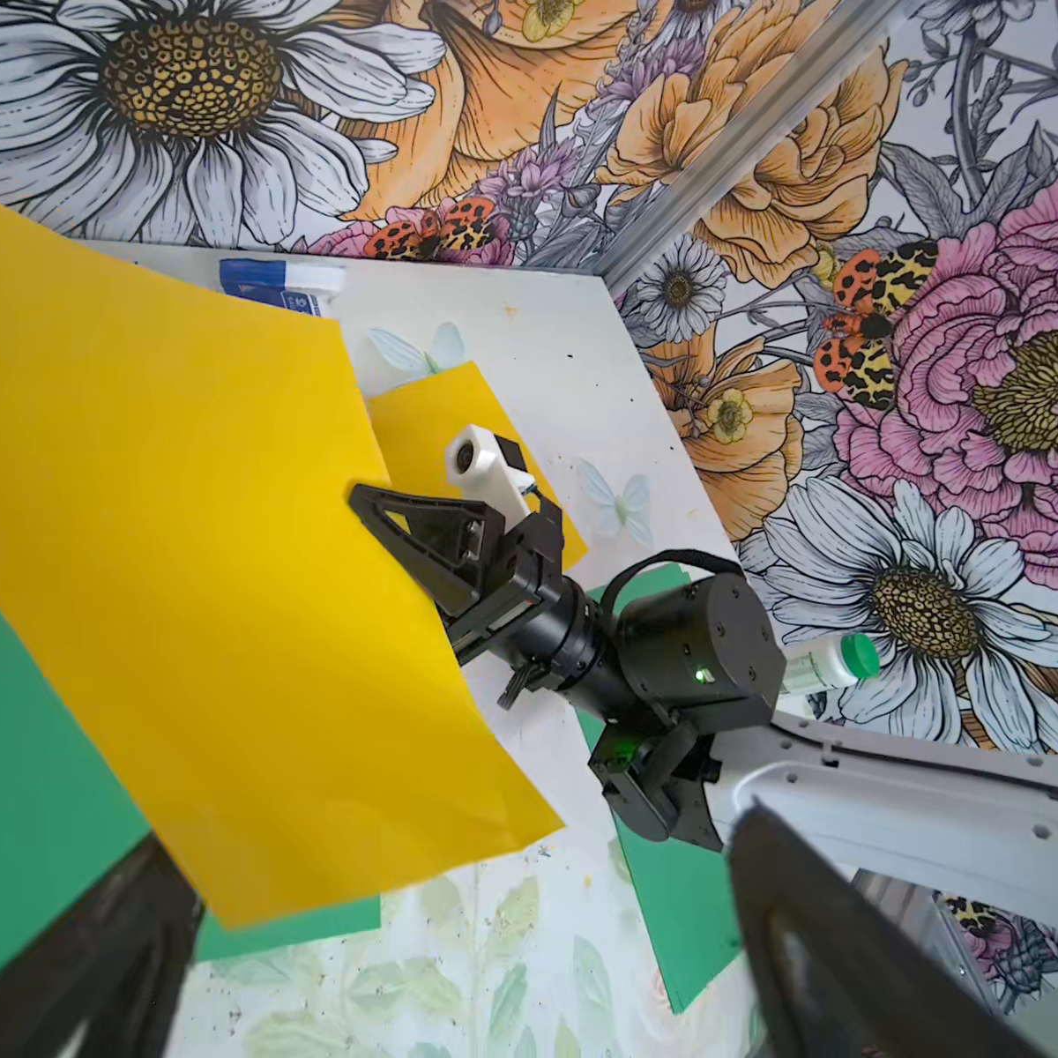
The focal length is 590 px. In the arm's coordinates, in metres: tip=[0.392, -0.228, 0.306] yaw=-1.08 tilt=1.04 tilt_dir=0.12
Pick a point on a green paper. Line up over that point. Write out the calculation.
Green paper: pixel (56, 821)
Where the gripper would land: (185, 837)
Gap right in the image ≈ -0.061 m
Gap up in the image ≈ 0.007 m
Image right, in the arm's axes = (cos(yaw), sin(yaw)) = (cos(-1.08), sin(-1.08)) = (0.471, -0.882)
Image up, in the arm's axes = (-sin(yaw), cos(yaw)) = (0.882, 0.471)
Move = gap right × image right + gap up × image up = -0.061 × (0.471, -0.882) + 0.007 × (0.882, 0.471) = (-0.023, 0.057) m
Target = tip + move = (0.392, -0.228) + (-0.023, 0.057) = (0.369, -0.171) m
Distance to move = √((-0.023)² + 0.057²) = 0.061 m
Lined up already (within 0.02 m)? 0.061 ≥ 0.02, so no
